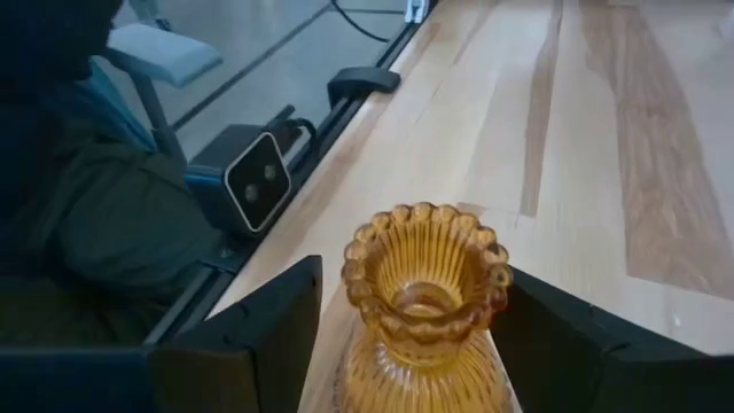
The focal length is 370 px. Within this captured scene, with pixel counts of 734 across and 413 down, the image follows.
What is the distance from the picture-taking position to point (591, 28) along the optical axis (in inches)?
14.51

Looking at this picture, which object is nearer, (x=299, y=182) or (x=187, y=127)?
(x=299, y=182)

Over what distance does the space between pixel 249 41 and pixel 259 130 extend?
2754 mm

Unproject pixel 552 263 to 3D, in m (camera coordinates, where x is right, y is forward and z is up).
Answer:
(0.090, 0.183, -0.026)

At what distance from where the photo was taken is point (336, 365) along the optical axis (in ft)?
0.519

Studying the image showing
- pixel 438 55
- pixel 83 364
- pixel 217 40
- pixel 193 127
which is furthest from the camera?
pixel 217 40

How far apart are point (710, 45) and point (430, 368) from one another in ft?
1.317

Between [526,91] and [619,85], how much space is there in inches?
2.76

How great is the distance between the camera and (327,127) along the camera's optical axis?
0.929 ft

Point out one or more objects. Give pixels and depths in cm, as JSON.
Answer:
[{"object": "cup", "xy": [361, 258], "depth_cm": 9.2}]

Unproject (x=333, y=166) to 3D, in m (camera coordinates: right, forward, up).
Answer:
(-0.024, 0.251, 0.029)

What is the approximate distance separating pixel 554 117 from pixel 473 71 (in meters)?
0.091

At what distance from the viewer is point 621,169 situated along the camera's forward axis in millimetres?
225

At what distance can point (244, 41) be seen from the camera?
8.522ft

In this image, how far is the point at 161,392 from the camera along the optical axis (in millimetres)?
37

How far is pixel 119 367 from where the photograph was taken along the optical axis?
0.035 metres

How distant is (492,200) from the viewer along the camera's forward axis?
8.55 inches

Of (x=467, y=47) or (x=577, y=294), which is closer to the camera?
(x=577, y=294)
